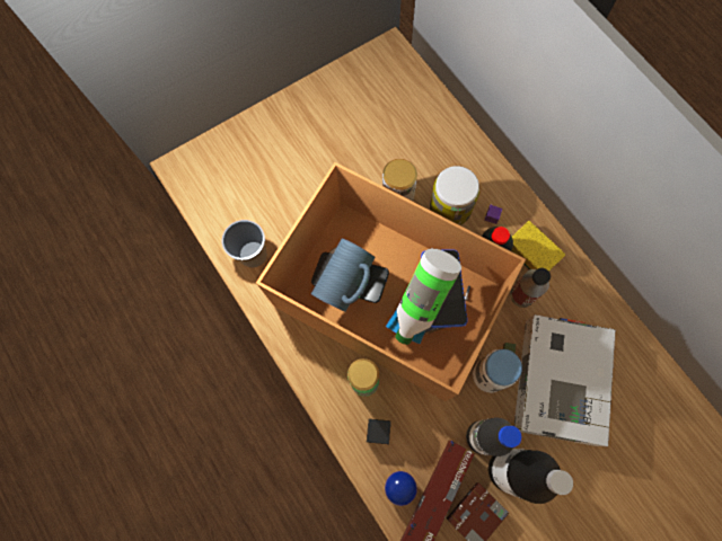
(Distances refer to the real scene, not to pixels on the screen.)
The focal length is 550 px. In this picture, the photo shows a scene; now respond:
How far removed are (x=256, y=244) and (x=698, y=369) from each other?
3.126ft

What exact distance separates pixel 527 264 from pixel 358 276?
0.361m

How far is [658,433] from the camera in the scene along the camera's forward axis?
3.264 feet

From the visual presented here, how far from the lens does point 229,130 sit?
47.60 inches

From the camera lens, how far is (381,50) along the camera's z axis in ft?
4.141

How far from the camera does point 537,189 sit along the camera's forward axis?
4.164 ft

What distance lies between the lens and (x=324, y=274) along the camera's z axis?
97.5 centimetres

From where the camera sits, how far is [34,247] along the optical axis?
6.954ft

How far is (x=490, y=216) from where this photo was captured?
1105 mm

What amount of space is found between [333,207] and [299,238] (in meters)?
0.136

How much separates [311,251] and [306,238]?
7.7 centimetres

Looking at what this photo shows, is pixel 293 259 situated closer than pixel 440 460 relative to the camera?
No

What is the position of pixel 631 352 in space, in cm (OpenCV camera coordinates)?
(52.9, 16.0, 104.1)

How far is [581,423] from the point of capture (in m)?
0.949

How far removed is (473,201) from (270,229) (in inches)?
16.41

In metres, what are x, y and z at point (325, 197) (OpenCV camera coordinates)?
(-0.066, -0.137, 1.028)

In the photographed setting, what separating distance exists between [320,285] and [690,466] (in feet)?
2.488

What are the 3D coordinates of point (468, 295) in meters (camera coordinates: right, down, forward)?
(0.215, 0.050, 1.081)

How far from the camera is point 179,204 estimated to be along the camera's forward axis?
1.159 metres
